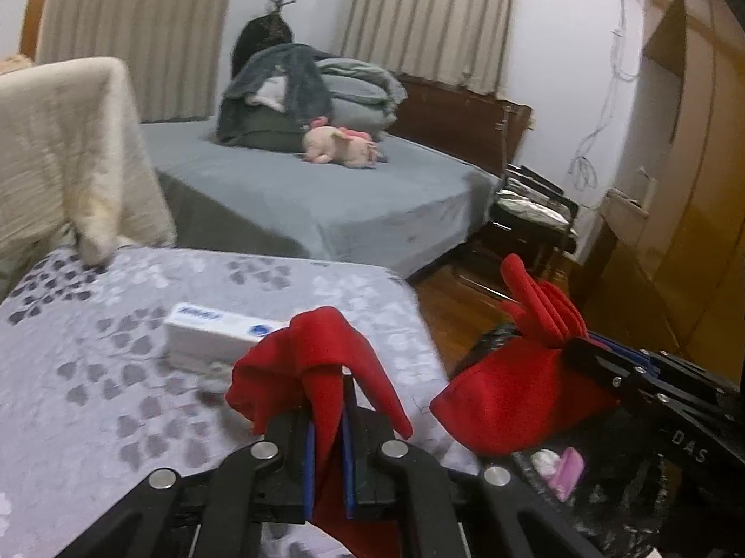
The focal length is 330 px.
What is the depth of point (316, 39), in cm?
249.2
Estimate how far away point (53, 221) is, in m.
0.38
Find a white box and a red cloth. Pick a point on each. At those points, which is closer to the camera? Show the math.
White box: at (202, 333), depth: about 26.7 cm
Red cloth: at (514, 398), depth: about 16.2 cm
Comparison: 16.2 < 26.7
Answer: red cloth
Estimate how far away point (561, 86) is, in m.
1.55
